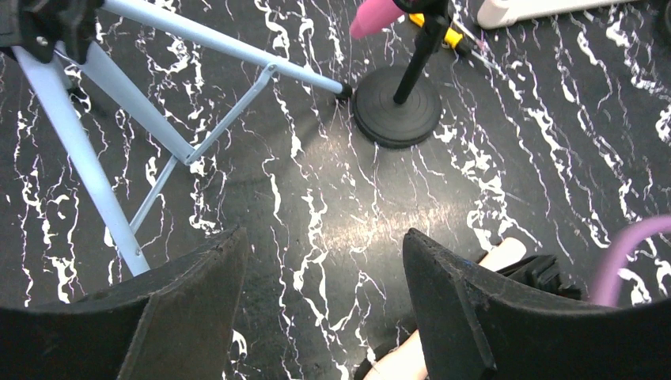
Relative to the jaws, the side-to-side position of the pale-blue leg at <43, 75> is 14.7cm left.
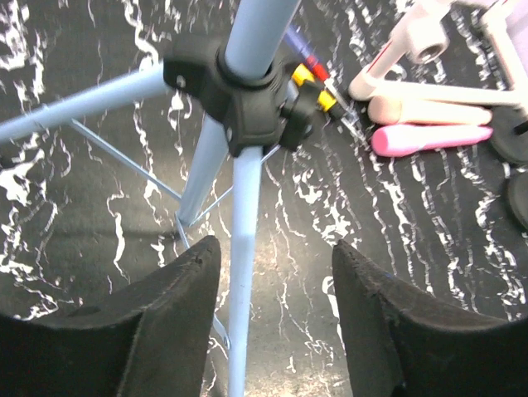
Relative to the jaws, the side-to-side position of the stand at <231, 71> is 1.7cm left.
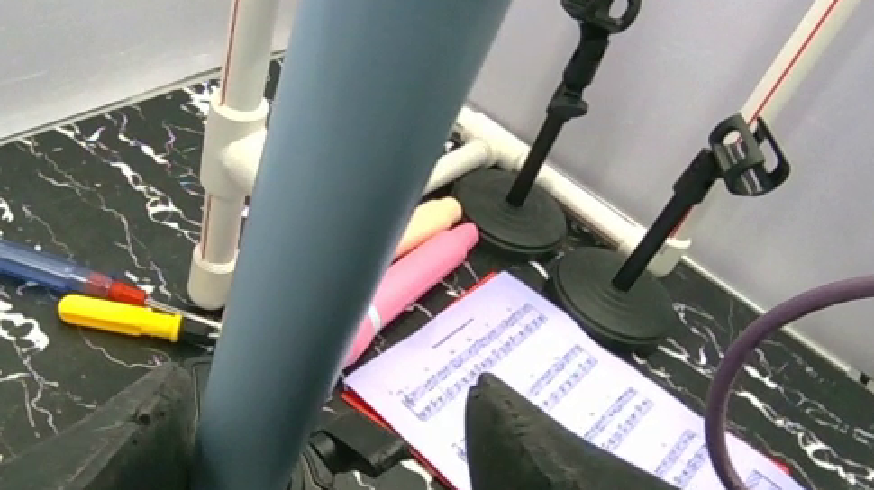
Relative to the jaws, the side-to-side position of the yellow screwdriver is 16.7cm left.
